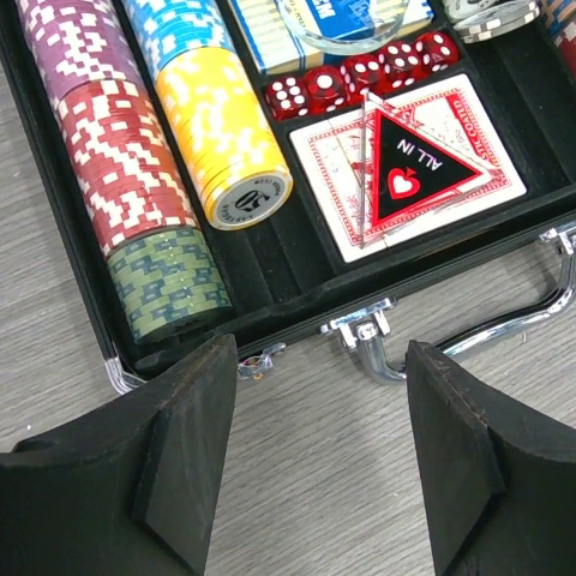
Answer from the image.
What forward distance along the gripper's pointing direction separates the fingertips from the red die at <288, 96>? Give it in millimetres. 133 millimetres
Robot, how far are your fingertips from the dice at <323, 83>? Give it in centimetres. 14.2 centimetres
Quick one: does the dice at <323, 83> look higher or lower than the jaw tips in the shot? Higher
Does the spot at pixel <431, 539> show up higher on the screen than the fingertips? No
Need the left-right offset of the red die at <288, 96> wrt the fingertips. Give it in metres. Left: 0.014 metres
